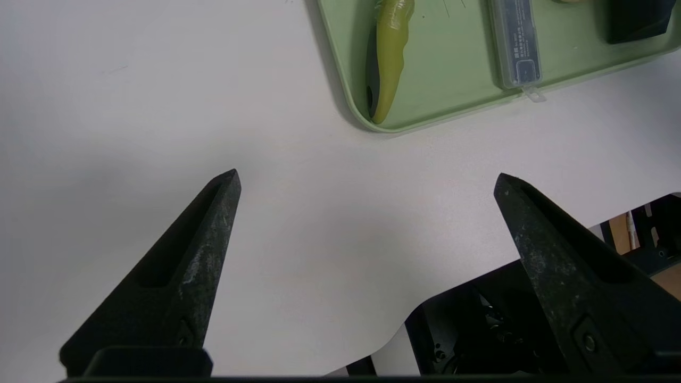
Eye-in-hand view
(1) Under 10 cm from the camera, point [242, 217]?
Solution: No
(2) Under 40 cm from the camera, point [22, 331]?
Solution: Yes
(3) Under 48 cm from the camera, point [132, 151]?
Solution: Yes
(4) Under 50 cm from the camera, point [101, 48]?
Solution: Yes
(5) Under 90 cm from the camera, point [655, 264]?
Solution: Yes
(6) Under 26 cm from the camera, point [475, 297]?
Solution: No
